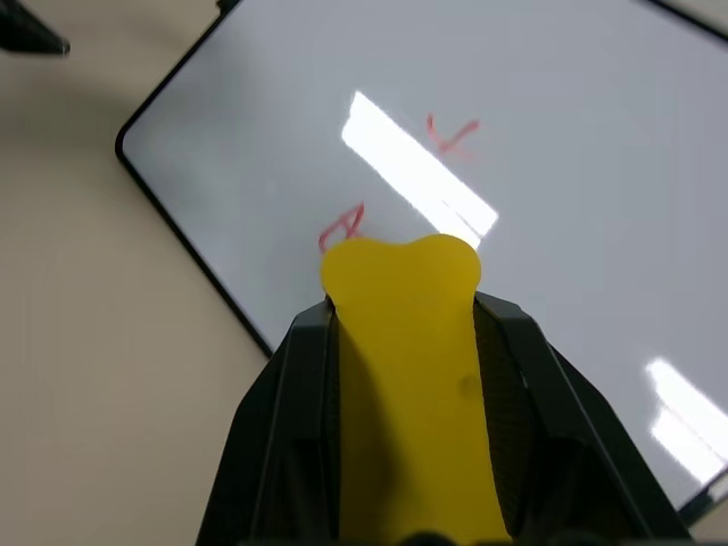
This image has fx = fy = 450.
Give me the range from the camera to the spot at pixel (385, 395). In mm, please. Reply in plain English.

The depth is 89 mm.

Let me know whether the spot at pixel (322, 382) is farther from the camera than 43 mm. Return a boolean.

True

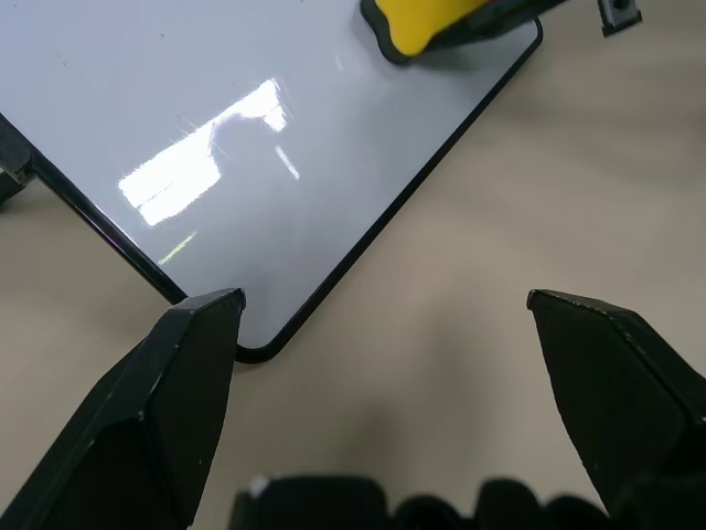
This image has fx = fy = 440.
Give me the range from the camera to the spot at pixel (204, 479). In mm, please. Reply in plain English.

The depth is 77 mm.

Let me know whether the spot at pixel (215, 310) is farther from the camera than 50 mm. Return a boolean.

True

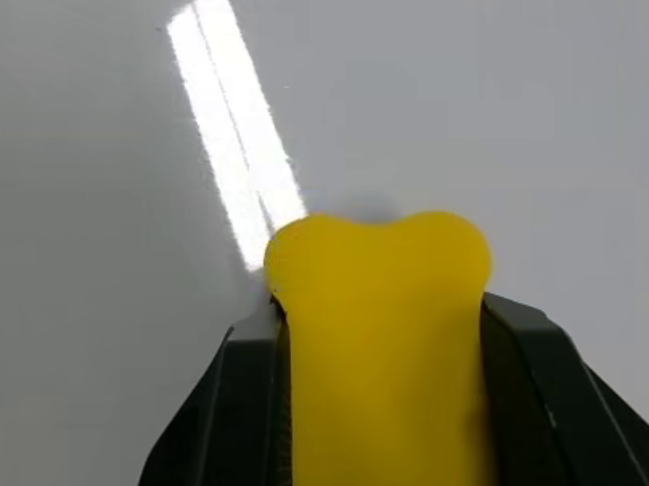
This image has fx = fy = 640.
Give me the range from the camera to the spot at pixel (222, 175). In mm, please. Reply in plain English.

The depth is 120 mm.

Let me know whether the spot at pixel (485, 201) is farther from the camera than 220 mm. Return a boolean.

False

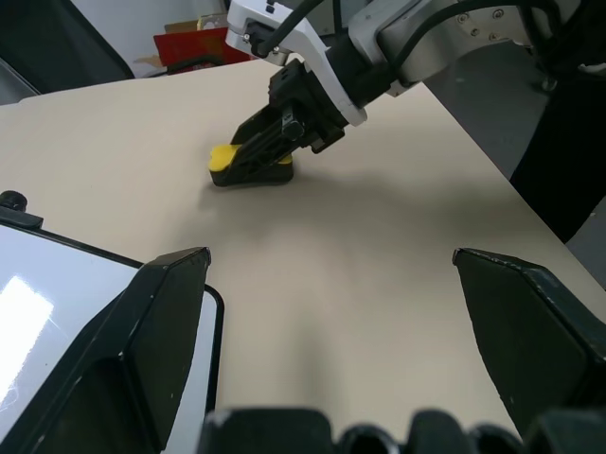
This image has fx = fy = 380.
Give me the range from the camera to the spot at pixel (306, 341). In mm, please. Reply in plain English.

The depth is 211 mm.

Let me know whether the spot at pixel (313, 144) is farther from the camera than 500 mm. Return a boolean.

False

